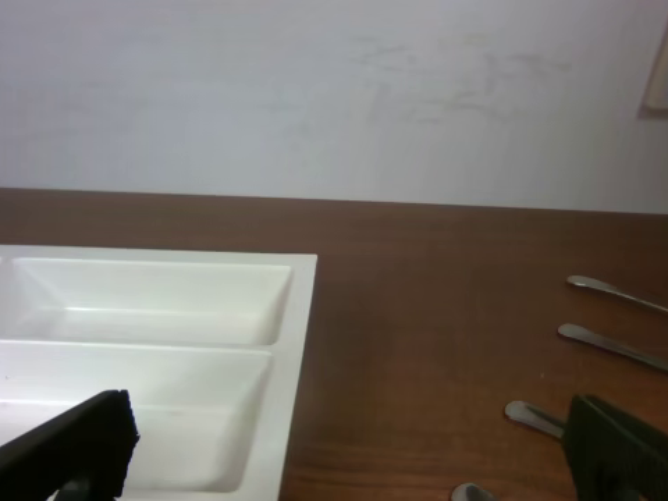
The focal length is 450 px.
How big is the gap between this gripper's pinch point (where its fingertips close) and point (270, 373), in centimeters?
18.9

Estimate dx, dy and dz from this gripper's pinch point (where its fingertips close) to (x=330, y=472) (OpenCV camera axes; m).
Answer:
(-0.004, 0.097, 0.172)

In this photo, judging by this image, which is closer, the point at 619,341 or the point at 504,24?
the point at 619,341

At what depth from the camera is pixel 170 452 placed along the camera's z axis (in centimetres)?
27.5

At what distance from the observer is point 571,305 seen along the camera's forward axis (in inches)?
16.42

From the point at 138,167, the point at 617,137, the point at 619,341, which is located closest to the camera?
the point at 619,341

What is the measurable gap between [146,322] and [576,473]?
0.37 m

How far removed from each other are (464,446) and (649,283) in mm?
308

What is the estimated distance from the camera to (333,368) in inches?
13.53

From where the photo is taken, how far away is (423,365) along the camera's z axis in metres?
0.35

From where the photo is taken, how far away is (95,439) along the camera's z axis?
0.08 meters

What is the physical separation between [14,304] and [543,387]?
1.401 feet

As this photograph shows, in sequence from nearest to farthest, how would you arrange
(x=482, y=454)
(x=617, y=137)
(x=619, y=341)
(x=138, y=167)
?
(x=482, y=454), (x=619, y=341), (x=617, y=137), (x=138, y=167)

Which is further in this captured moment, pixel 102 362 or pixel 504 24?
pixel 504 24

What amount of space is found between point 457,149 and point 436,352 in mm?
318

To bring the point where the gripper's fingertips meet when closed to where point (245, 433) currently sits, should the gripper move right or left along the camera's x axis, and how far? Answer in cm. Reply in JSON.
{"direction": "left", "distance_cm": 5.8}

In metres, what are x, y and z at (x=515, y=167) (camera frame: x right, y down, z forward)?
(0.240, -0.109, 0.587)

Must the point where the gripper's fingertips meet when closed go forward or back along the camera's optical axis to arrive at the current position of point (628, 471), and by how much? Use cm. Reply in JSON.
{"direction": "back", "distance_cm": 2.2}

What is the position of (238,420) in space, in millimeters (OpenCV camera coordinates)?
(-62, 112, 297)

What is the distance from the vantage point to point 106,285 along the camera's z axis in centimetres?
39.1

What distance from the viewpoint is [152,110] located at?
0.59 metres

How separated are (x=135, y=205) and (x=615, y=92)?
0.62 m

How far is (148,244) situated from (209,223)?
7.8 centimetres

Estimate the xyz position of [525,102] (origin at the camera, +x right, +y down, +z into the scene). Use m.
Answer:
(0.237, -0.184, 0.550)

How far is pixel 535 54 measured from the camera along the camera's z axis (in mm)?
526

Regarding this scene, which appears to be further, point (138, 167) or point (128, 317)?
point (138, 167)

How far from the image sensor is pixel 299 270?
1.219 feet
